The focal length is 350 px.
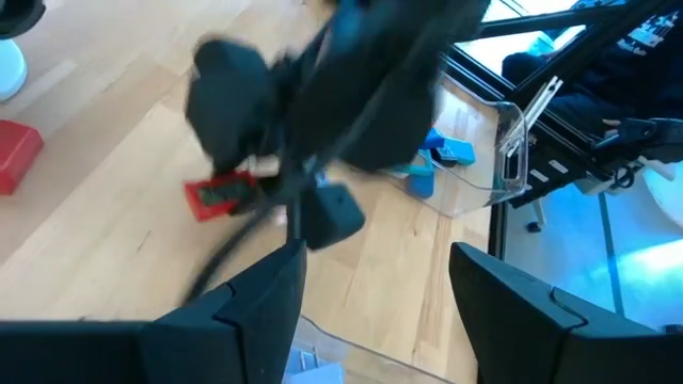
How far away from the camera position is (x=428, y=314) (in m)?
0.416

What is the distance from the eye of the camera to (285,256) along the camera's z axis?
9.1 cm

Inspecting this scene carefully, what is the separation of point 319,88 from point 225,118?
73 millimetres

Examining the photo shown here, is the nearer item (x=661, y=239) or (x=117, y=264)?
(x=117, y=264)

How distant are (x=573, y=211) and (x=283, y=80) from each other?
90.22 inches

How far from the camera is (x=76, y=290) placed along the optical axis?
0.281 metres

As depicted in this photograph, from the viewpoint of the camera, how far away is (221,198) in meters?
0.297

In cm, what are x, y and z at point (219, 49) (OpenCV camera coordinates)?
(-9.6, -11.2, 26.3)

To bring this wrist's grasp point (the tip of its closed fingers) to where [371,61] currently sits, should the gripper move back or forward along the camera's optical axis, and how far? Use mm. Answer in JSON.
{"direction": "forward", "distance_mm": 32}

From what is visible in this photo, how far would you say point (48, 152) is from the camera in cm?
31.4

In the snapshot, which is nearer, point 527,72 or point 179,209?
point 179,209

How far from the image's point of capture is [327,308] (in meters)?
0.365

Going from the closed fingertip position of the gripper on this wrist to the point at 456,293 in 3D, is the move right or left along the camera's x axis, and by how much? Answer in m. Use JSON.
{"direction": "right", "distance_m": 0.022}

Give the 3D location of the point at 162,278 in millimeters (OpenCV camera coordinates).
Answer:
(-165, 76, 312)

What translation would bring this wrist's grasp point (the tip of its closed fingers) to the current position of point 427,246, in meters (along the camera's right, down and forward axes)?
(0.100, 0.049, 0.349)

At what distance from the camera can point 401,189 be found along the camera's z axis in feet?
1.577

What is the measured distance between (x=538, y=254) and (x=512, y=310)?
192.9 centimetres

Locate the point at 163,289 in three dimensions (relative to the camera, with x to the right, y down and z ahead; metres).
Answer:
(-0.163, 0.085, 0.308)

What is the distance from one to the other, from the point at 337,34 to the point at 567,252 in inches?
82.66

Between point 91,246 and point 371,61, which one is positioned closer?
point 371,61

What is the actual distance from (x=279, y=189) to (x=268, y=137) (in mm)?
48

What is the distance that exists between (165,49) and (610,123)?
0.827 meters

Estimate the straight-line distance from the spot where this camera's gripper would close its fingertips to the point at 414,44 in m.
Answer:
0.086

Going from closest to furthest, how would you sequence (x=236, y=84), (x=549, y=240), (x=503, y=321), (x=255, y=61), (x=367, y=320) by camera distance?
1. (x=503, y=321)
2. (x=236, y=84)
3. (x=255, y=61)
4. (x=367, y=320)
5. (x=549, y=240)

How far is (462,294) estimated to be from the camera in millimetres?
95

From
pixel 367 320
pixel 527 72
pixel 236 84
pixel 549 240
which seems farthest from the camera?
pixel 549 240

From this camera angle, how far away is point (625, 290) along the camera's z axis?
1892 millimetres
